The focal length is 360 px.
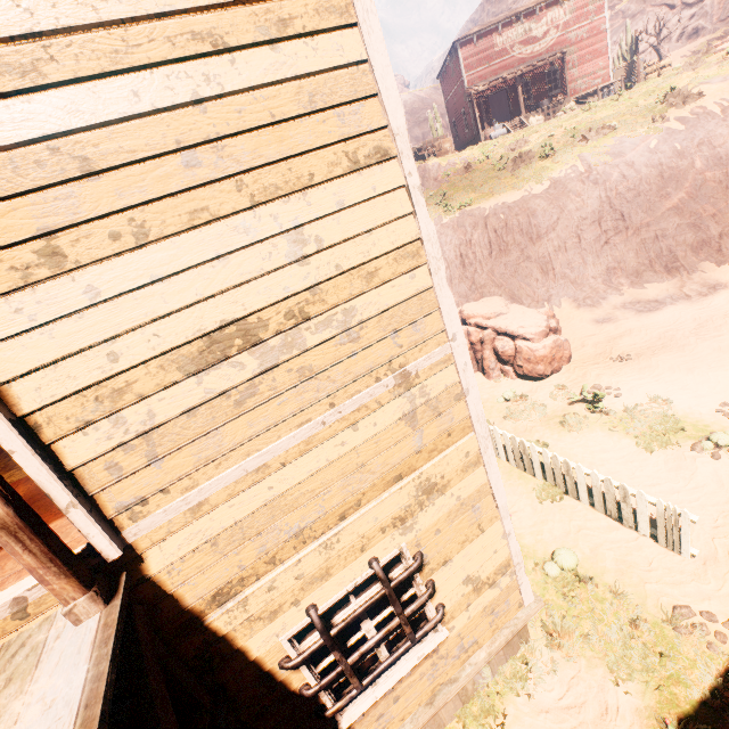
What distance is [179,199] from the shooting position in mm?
2285

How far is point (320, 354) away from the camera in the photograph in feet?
9.55

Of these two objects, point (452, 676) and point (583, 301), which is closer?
point (452, 676)

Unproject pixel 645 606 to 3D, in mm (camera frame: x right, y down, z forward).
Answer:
(4107, 3541, 5332)

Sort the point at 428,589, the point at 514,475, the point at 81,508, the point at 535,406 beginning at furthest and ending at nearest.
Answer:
the point at 535,406
the point at 514,475
the point at 428,589
the point at 81,508

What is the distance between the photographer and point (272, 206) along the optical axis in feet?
8.32

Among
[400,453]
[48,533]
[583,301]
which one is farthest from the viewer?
[583,301]

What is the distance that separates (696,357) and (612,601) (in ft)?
25.1

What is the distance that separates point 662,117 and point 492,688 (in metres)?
20.9

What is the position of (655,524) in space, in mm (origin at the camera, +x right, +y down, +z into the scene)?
(5040, 2772, 6312)

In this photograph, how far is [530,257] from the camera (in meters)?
15.6

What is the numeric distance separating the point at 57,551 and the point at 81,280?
1585mm

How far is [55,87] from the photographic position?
1938 mm

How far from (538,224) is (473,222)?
2.84 m

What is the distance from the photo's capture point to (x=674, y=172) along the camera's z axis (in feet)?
46.1

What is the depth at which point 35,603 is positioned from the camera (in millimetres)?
2379

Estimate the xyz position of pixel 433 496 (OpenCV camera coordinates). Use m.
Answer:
(0.71, 1.36, 3.77)

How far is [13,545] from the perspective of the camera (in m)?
1.99

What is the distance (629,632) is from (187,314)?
688 centimetres

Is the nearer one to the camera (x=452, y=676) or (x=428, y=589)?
(x=428, y=589)

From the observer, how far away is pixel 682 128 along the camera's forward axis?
572 inches

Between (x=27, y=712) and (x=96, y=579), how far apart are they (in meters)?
0.62
